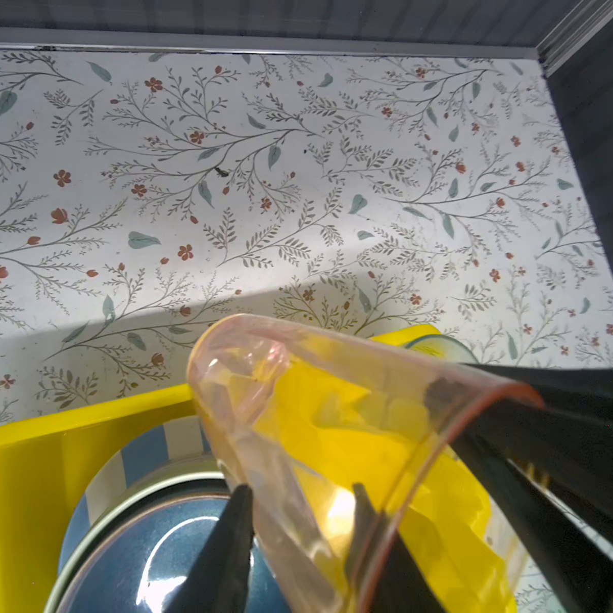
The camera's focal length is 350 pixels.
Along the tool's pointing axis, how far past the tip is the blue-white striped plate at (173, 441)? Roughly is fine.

16 centimetres

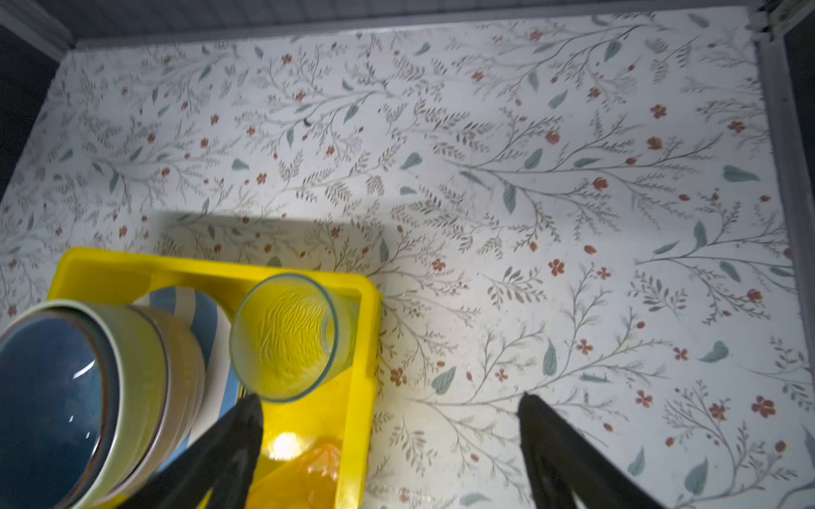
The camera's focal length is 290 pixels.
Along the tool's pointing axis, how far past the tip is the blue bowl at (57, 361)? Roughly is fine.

13 centimetres

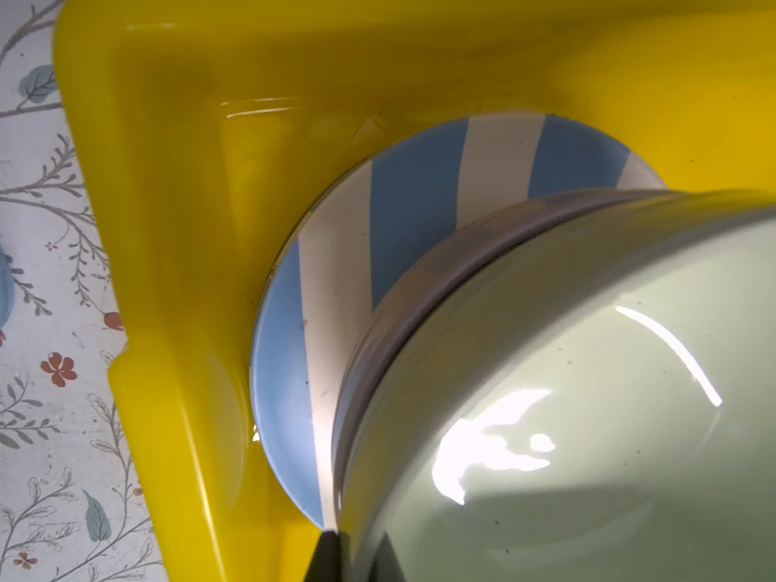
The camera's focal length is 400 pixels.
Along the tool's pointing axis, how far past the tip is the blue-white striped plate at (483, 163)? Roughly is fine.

10 centimetres

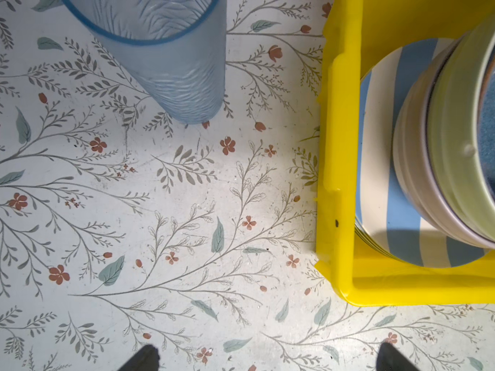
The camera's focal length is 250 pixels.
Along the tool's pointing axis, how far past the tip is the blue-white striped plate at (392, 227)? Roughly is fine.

14 centimetres

